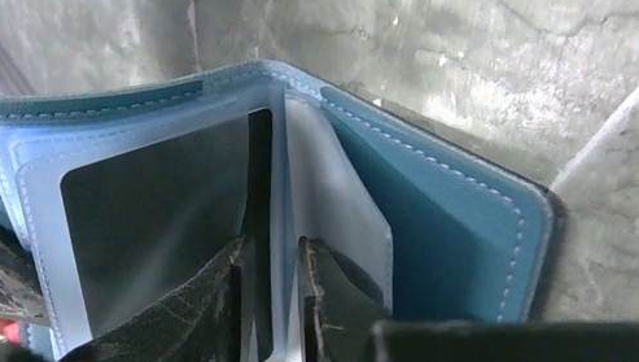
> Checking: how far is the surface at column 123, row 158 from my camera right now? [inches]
4.7 in
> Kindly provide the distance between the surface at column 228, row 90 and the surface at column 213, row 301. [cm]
5.2 cm
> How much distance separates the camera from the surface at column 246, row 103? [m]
0.131 m
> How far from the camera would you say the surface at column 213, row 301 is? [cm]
10.1 cm
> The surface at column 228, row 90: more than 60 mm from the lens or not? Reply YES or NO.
YES
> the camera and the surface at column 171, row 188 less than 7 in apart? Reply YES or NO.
YES
